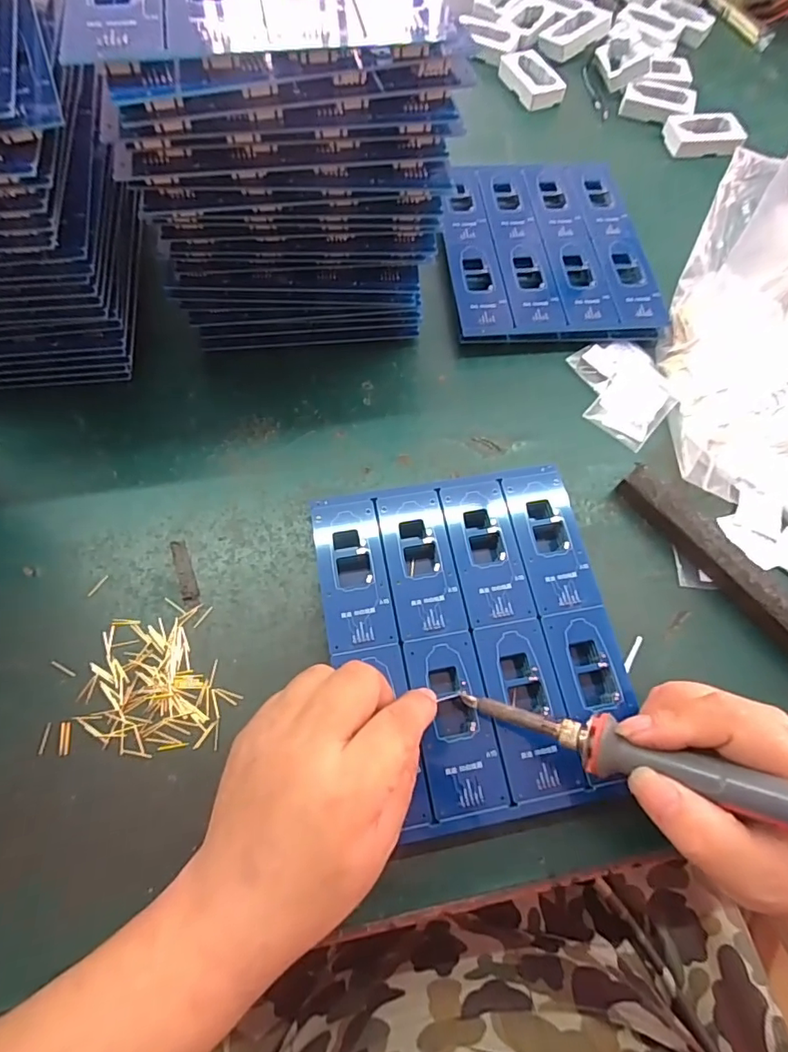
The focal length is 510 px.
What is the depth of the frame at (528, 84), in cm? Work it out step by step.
Opposite edges: (508, 53), (555, 106)
True span: about 7.2 cm
Span in the image = sqrt((555 - 508)^2 + (106 - 53)^2) = 71 px
Distance = focal length * true span / span in the image = 510 * 7.2 / 71 = 51.7 cm
